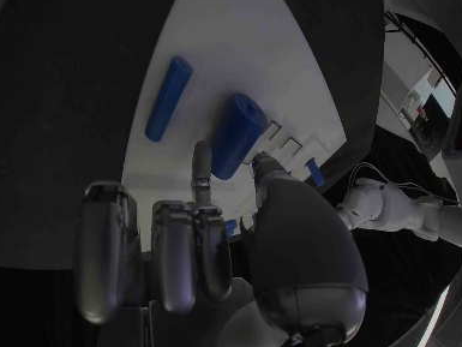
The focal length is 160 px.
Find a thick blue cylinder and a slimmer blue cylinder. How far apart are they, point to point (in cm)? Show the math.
Thick blue cylinder: at (235, 136), depth ≈ 11.4 cm
Slimmer blue cylinder: at (168, 97), depth ≈ 8.5 cm
Gap in the image plane ≈ 4.2 cm
Depth gap = 11.4 - 8.5 = 2.9 cm
Distance = √(gap in the image plane² + depth gap²) = √(4.2² + 2.9²) = 5.1 cm
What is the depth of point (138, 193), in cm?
15.5
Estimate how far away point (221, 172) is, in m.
0.13
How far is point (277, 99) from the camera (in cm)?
14.0
